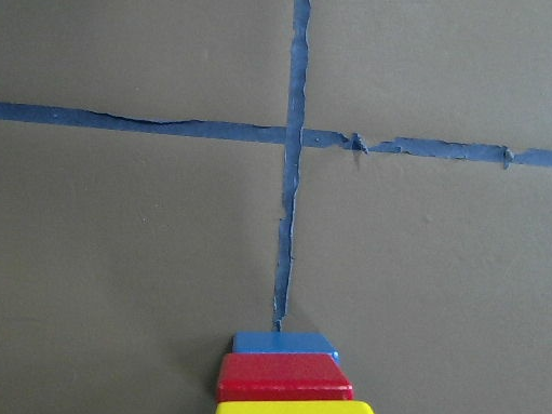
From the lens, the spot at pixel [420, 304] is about 28.8 cm away.
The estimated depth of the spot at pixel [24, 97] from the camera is 27.8 cm.
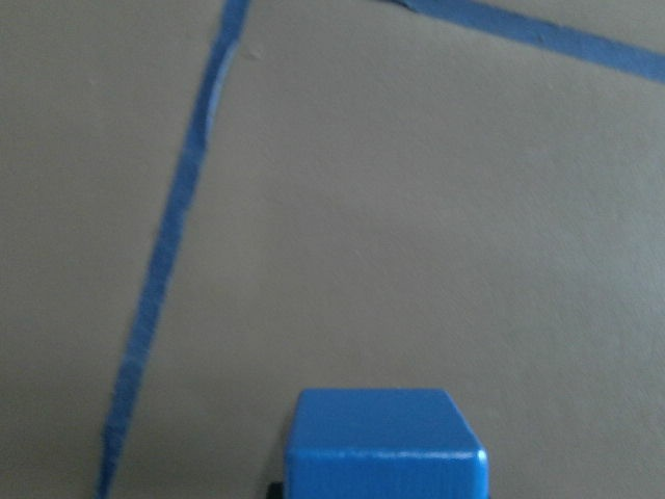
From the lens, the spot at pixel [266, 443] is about 18.6 cm away.
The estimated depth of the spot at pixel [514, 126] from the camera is 18.1 cm.
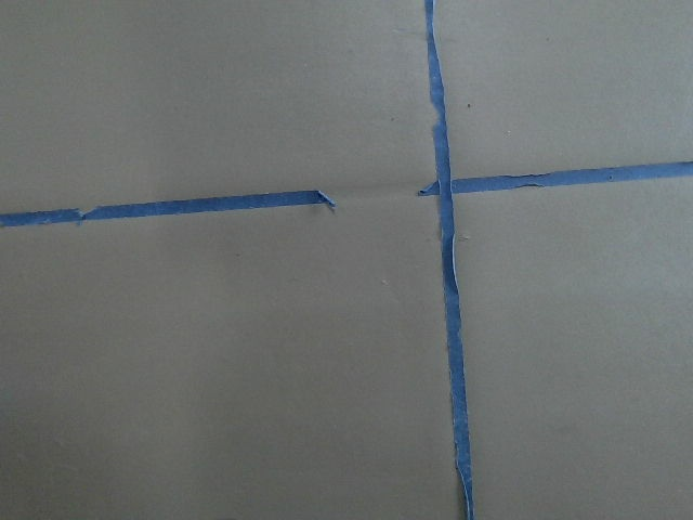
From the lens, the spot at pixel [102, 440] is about 35.9 cm away.
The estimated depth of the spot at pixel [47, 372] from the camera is 36.6 cm.
